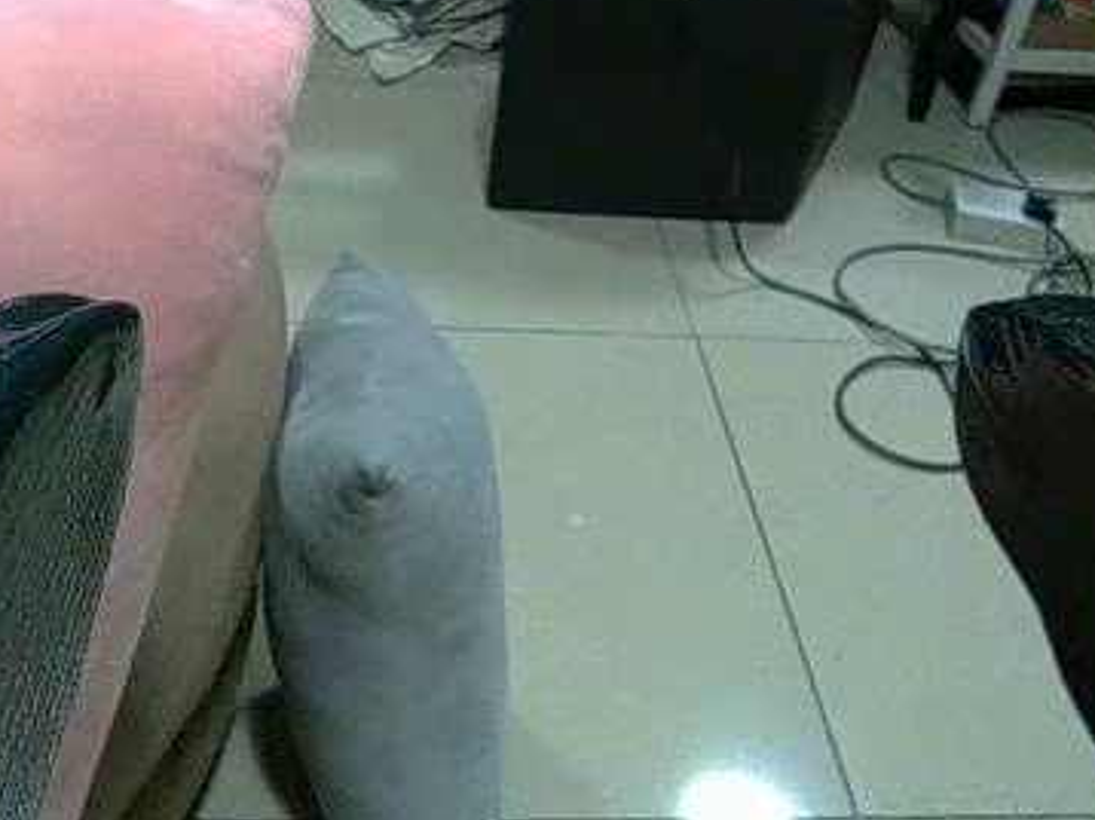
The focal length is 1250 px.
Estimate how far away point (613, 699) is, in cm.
96.8
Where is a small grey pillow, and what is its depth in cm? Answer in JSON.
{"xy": [380, 647], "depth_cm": 69.9}
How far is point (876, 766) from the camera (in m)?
0.937
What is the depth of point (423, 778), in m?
0.749
